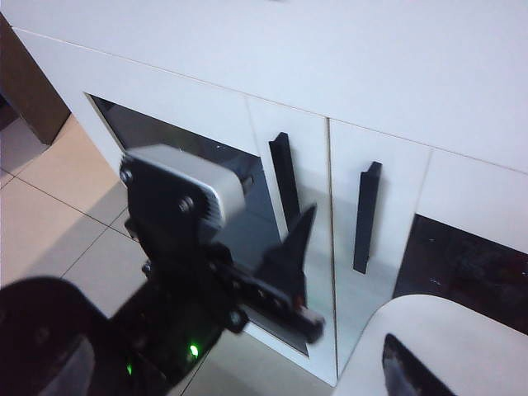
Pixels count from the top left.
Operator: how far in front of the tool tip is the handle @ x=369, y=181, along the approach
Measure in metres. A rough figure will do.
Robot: 0.17
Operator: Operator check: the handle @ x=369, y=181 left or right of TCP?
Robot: right
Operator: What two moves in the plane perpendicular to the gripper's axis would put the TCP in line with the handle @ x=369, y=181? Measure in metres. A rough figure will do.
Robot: 0.08 right and 0.05 down
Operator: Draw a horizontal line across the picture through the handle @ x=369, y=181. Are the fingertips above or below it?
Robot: below
